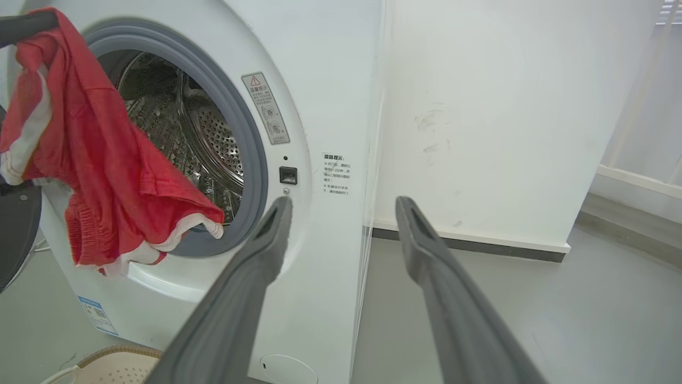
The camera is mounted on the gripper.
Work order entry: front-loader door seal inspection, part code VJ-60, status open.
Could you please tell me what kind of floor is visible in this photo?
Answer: A smooth, plain grey floor
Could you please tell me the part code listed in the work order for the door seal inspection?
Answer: VJ-60
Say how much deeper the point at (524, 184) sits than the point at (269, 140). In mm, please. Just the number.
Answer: 514
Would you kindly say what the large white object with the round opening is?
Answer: It is a front-loading washing machine.
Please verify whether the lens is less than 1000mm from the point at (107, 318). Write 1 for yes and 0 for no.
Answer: 1
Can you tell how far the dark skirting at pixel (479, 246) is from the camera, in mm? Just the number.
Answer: 947
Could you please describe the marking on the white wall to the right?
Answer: Faint grey scuff marks
